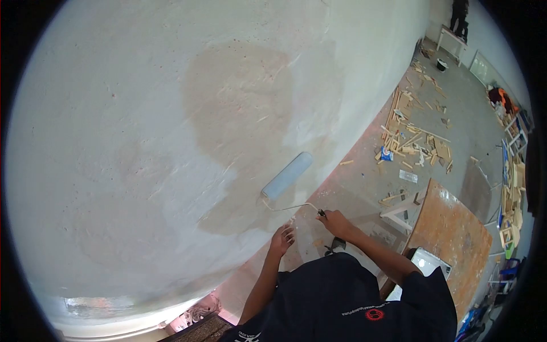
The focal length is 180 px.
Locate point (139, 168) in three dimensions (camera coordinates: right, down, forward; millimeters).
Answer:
(-222, -5, 228)

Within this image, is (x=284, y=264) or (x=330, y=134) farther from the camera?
(x=284, y=264)

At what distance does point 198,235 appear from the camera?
502mm

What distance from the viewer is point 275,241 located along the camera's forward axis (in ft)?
1.99

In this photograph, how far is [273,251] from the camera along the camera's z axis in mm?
548

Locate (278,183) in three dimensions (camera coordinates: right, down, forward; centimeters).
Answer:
(2.1, 4.4, 65.1)

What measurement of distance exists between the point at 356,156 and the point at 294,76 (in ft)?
4.52

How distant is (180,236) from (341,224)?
1.526ft

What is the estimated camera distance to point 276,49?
0.917ft

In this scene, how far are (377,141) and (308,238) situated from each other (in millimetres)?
1153

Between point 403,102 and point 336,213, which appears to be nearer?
point 336,213

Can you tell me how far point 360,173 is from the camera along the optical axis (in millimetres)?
1475

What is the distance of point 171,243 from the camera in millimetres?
409

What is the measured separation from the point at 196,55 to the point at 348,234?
1.750 feet

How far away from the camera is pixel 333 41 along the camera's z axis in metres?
0.37

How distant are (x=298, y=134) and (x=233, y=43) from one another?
0.40 metres

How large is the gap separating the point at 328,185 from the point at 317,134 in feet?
2.95

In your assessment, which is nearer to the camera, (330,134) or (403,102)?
(330,134)

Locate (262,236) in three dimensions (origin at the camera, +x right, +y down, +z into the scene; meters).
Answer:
(-0.066, 0.433, 1.115)

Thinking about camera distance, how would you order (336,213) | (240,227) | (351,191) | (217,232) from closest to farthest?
(336,213)
(217,232)
(240,227)
(351,191)

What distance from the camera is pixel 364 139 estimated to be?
154.0 centimetres

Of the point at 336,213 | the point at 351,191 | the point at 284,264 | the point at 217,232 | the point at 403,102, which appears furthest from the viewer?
the point at 403,102

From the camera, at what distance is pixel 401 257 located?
33.1 cm
